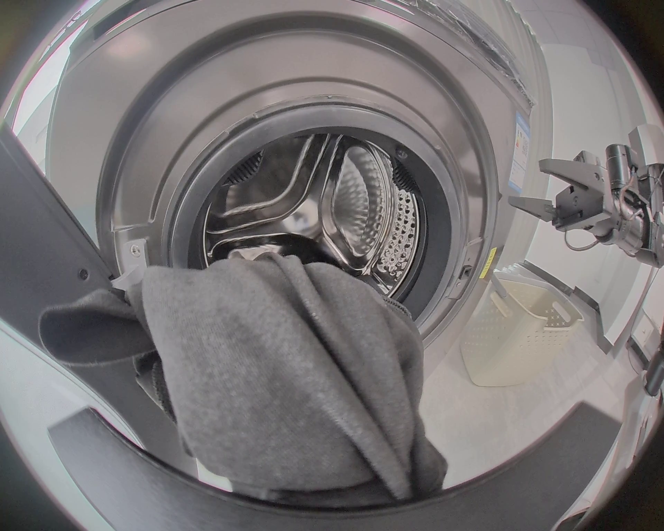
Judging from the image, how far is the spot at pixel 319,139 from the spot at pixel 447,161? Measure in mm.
315 mm.
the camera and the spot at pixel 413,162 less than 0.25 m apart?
Yep.
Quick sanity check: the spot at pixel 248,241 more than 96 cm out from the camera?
Nope.
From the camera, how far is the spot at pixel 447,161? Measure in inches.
5.4 in.
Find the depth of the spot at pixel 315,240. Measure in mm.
434 mm.
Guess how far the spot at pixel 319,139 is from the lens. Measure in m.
0.353 m.
